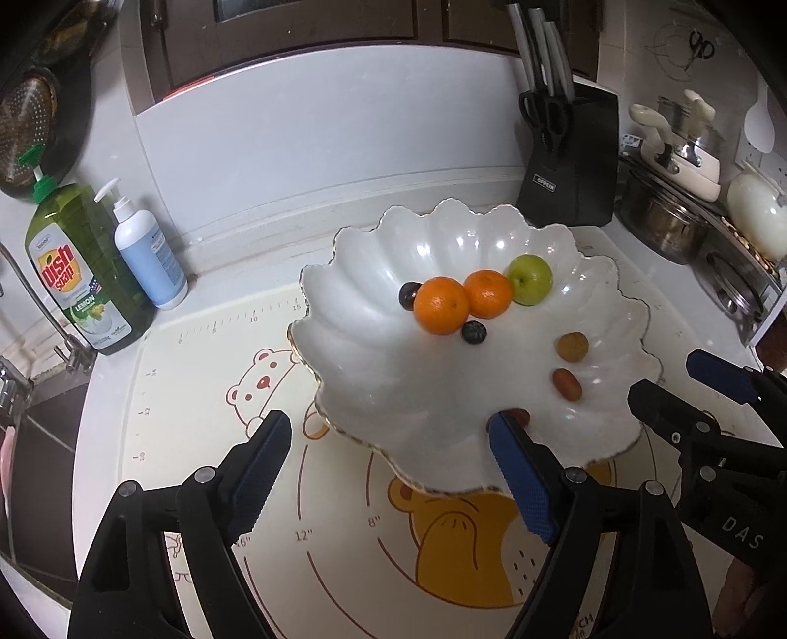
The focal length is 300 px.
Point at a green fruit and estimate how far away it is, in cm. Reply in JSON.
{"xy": [529, 274], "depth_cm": 24.9}
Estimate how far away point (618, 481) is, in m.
0.166
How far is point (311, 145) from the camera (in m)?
0.306
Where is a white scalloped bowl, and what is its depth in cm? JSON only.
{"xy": [416, 395], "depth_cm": 22.3}
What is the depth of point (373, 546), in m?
0.160
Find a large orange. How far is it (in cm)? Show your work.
Location: (441, 309)
Endpoints: (435, 333), (449, 277)
Apparent size = sqrt((449 - 435)**2 + (333 - 277)**2) = 58 px
Physical size ~ 4.7 cm
Depth = focal length * physical size / apparent size = 300 * 4.7 / 58 = 24.3 cm
